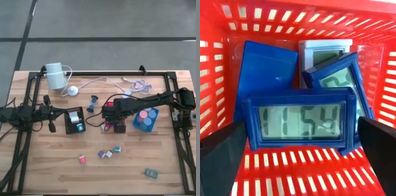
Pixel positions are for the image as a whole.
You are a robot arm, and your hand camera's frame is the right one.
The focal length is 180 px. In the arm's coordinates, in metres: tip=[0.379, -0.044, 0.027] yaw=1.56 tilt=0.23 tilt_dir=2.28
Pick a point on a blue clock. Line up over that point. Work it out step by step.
Blue clock: pixel (299, 121)
Where the gripper would land: (307, 126)
Error right in the image ≈ -0.006 m
Error up in the image ≈ 0.006 m
Image right, in the arm's axes = (cos(yaw), sin(yaw)) = (cos(1.56), sin(1.56)) = (0.011, 1.000)
Image up, in the arm's axes = (-sin(yaw), cos(yaw)) = (-1.000, 0.011)
Move = error right × image right + error up × image up = -0.006 × (0.011, 1.000) + 0.006 × (-1.000, 0.011) = (-0.006, -0.006) m
Goal = tip + move = (0.379, -0.044) + (-0.006, -0.006) = (0.373, -0.050) m
Distance to move = √((-0.006)² + (-0.006)²) = 0.008 m
Lined up to begin with (within 0.02 m)? 0.008 < 0.02, so yes
